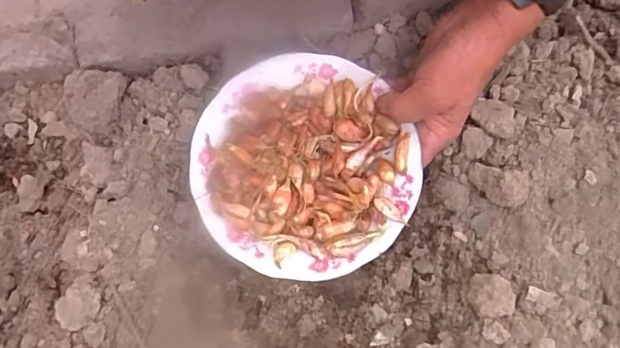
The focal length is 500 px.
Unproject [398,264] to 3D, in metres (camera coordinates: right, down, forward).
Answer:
(0.070, 0.071, 0.395)

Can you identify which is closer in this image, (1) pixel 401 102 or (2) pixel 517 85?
(1) pixel 401 102

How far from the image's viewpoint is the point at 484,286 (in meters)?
0.37

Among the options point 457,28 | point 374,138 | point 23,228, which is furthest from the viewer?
point 23,228

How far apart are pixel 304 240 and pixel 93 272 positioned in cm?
16.8

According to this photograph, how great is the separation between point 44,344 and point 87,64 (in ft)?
0.75

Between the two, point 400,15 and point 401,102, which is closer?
point 401,102

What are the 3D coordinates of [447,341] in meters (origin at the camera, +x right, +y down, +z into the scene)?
(0.101, 0.123, 0.370)

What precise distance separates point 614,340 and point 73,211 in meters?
0.43

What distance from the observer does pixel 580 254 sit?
1.266 ft

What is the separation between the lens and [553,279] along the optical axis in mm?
375

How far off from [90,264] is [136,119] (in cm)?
12.2

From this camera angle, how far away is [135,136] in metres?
0.42

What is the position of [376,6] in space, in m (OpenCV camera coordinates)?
(0.057, -0.143, 0.423)

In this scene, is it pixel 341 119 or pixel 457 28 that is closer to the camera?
pixel 457 28

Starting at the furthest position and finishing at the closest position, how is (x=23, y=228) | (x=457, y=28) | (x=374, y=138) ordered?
1. (x=23, y=228)
2. (x=374, y=138)
3. (x=457, y=28)

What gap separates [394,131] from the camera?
38.2cm

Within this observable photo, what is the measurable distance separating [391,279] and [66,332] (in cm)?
24.9

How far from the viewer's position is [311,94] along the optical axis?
40.3cm

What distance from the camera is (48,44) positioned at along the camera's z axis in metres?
0.42

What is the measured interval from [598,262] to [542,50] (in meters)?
0.18

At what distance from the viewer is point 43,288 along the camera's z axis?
40.9 centimetres

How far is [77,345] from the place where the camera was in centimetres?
36.7
